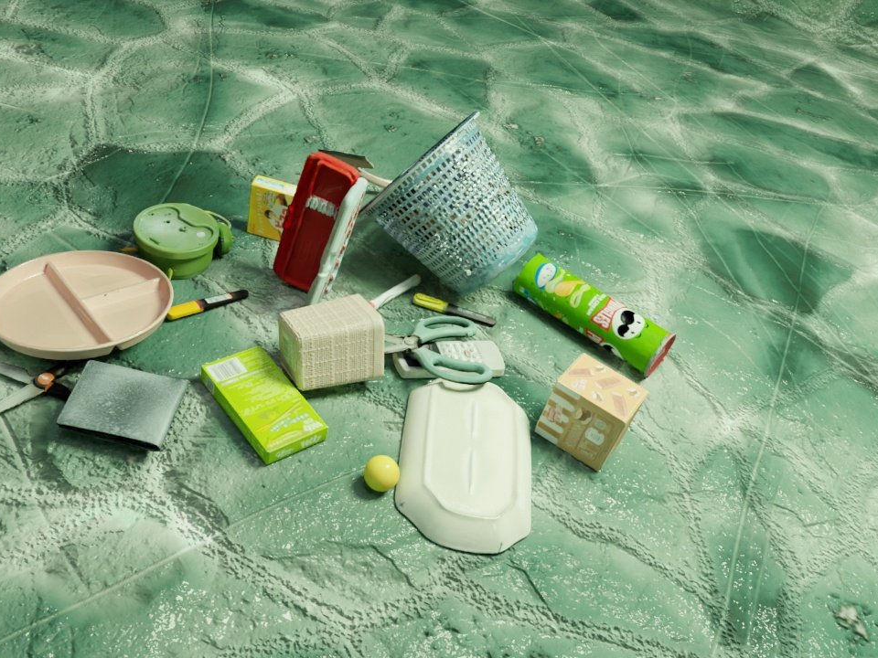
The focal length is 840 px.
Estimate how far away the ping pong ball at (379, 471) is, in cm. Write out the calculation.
Opposite edges: (381, 454), (381, 492)
Physical size parallel to the image plane ≈ 4.2 cm
Size in the image = 492 - 454 = 38 px
Distance = focal length * physical size / size in the image = 840 * 4.2 / 38 = 92.8 cm
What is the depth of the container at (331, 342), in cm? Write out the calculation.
Opposite edges: (279, 351), (385, 333)
Physical size parallel to the image plane ≈ 13.3 cm
Size in the image = sqrt((385 - 279)^2 + (351 - 333)^2) = 108 px
Distance = focal length * physical size / size in the image = 840 * 13.3 / 108 = 103.4 cm
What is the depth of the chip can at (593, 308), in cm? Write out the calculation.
Opposite edges: (523, 266), (664, 358)
Physical size parallel to the image plane ≈ 24.4 cm
Size in the image = sqrt((664 - 523)^2 + (358 - 266)^2) = 168 px
Distance = focal length * physical size / size in the image = 840 * 24.4 / 168 = 122.0 cm
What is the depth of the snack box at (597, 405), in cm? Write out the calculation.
Opposite edges: (614, 370), (564, 450)
Physical size parallel to the image plane ≈ 11.7 cm
Size in the image = sqrt((614 - 564)^2 + (450 - 370)^2) = 94 px
Distance = focal length * physical size / size in the image = 840 * 11.7 / 94 = 104.6 cm
